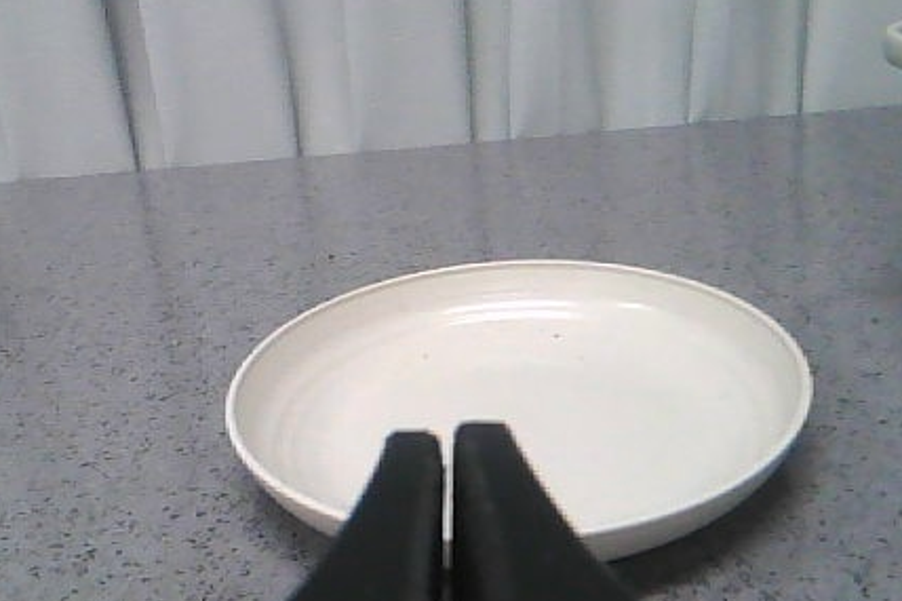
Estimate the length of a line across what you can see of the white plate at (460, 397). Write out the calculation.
Physical size: about 19.0 cm
Endpoints: (234, 375), (800, 430)
Size in the image = sqrt((800 - 234)^2 + (430 - 375)^2) = 569 px
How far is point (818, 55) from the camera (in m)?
0.77
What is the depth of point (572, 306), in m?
0.44
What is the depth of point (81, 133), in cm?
76.6
